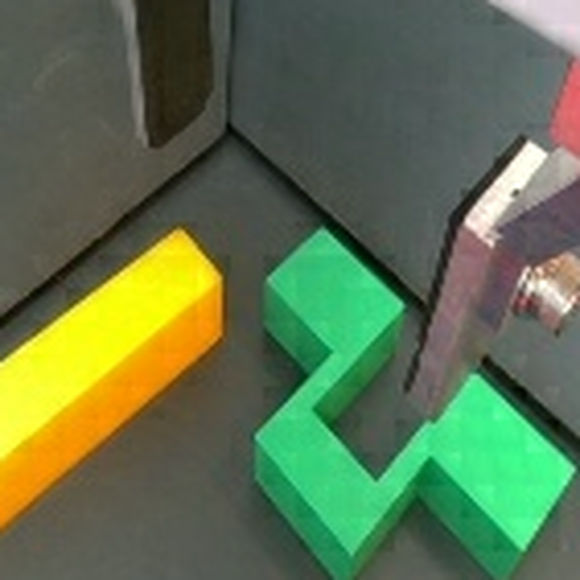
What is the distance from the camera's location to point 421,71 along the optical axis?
372 mm

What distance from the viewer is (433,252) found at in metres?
0.372

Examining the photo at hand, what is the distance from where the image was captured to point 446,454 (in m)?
0.297

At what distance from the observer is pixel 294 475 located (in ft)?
0.942

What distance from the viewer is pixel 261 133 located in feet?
1.428

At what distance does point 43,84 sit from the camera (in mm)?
370

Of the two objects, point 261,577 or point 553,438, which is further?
point 553,438

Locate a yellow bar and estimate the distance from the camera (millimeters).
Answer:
(26,425), 284 millimeters

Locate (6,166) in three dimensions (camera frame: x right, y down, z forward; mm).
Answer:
(-160, -52, 357)

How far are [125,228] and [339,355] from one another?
0.160 meters

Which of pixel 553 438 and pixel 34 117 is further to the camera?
pixel 34 117

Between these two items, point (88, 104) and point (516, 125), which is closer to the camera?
point (516, 125)

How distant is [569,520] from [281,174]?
233mm

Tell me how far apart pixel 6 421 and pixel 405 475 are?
18.3 cm

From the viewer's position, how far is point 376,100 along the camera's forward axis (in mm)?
391

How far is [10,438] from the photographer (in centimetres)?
28.1

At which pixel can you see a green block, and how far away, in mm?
[335, 487], 285 mm

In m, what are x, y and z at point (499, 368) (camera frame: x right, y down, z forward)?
(0.116, 0.033, 0.362)

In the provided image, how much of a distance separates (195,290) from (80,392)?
0.071 m
